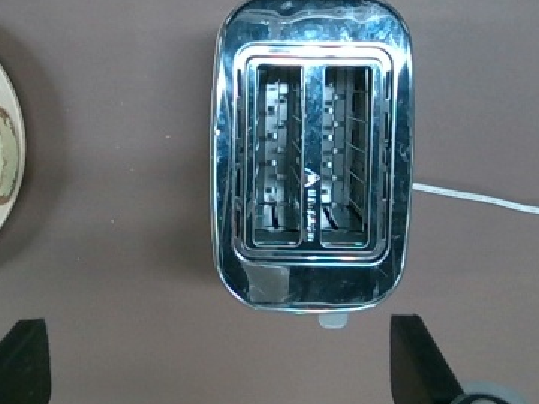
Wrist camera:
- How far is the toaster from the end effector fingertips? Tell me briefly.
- Around 28.4 centimetres, I'd say.
